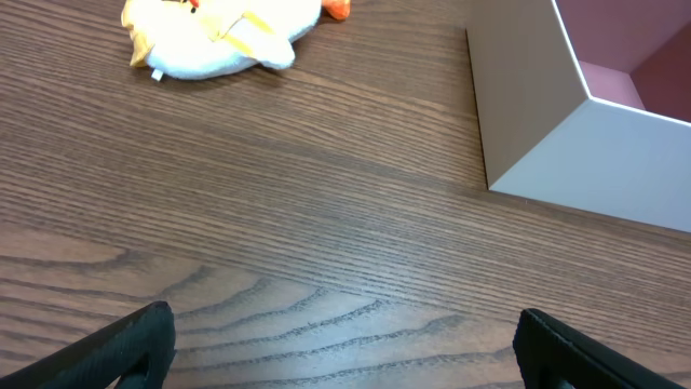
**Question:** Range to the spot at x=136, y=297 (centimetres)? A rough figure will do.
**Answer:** Maybe 16 centimetres.

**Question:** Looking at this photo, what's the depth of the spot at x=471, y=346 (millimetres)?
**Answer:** It's 188 millimetres away.

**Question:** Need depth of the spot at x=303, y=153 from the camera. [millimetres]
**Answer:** The spot at x=303, y=153 sits about 226 millimetres away.

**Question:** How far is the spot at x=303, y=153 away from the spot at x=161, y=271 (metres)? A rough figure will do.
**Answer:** I get 0.11 metres.

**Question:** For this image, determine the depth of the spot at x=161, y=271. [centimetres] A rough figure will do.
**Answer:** The depth is 17 centimetres.

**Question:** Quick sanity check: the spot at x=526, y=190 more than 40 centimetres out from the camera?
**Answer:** No.

